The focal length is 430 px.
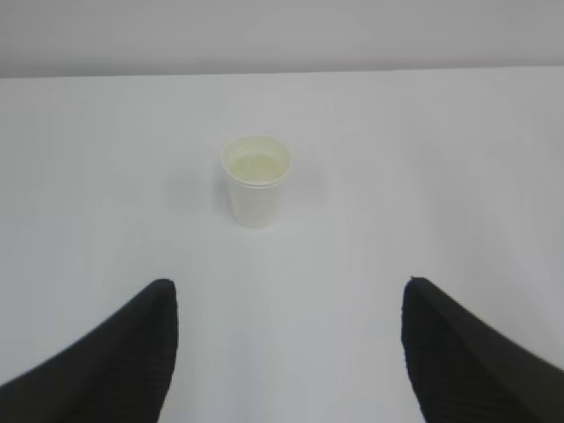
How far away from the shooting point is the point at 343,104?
2.017 feet

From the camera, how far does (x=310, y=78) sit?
65.1 cm

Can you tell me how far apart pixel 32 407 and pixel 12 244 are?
449mm

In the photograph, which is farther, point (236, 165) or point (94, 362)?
point (236, 165)

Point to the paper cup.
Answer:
(256,179)

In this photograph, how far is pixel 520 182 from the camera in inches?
20.65

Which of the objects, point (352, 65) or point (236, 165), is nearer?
point (236, 165)

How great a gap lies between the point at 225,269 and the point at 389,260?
0.17 meters

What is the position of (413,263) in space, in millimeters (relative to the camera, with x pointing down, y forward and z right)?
(68, 445, 135)

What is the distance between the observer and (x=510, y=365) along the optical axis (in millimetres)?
76

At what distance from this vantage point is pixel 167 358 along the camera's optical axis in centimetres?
11.1

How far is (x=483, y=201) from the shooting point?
0.50 meters

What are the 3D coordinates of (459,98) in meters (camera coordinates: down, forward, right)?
(-0.143, 0.631, 0.256)

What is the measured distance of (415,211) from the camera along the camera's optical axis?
49.1 centimetres

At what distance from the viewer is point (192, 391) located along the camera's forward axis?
35.8 cm

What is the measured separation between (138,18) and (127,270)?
0.36 m

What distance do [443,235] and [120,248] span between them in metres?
0.34

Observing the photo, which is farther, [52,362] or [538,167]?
[538,167]
